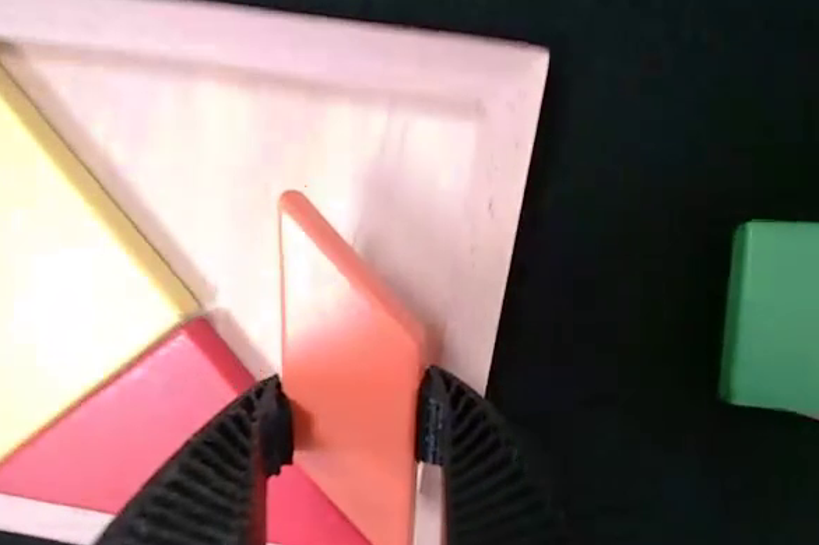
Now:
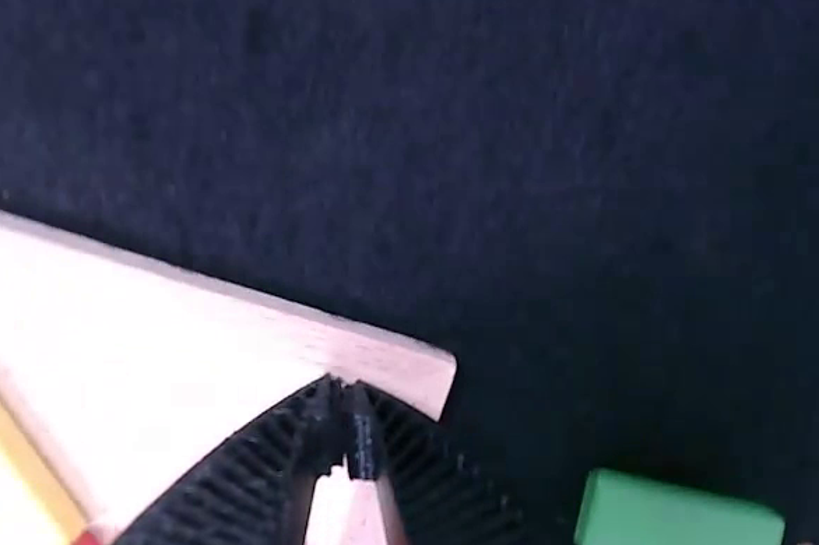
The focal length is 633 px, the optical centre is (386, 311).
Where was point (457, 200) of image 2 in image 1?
out of view
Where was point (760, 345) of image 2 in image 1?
out of view
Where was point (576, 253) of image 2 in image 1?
out of view
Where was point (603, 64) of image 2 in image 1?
out of view
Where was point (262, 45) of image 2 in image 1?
out of view
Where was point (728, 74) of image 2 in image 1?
out of view
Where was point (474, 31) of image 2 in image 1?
out of view
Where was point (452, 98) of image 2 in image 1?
out of view
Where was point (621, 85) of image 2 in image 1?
out of view
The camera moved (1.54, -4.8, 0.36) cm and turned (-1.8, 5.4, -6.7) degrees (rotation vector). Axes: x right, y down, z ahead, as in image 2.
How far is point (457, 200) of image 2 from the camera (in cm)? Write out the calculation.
Match in image 1: out of view, so can't triangulate
Depth ~ 11.0 cm
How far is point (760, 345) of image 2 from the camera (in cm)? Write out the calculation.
Match in image 1: out of view, so can't triangulate
Depth ~ 11.7 cm
